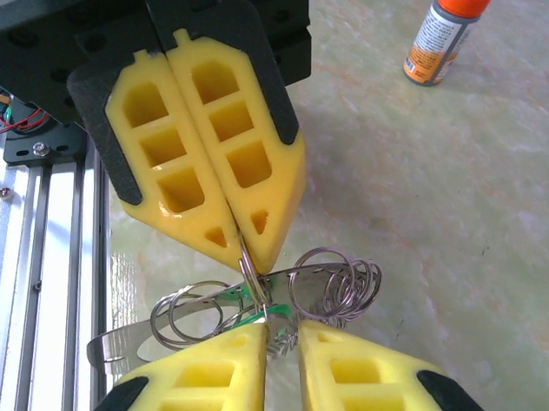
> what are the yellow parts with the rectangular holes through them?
They're gripper fingers.
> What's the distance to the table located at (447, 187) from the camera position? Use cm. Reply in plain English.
I'd say 34.8 centimeters.
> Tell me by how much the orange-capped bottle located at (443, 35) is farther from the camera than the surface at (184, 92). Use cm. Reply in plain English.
About 27.7 centimeters further away.
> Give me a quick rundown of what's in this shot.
Yellow gripper fingers with black backing come in from the top and bottom of the view, meeting around a tangle of metal rings and strips with some green bits. It all sits over a pale, marbled surface. There's a small can or bottle at the top right, and metal rails with some wiring on the left.
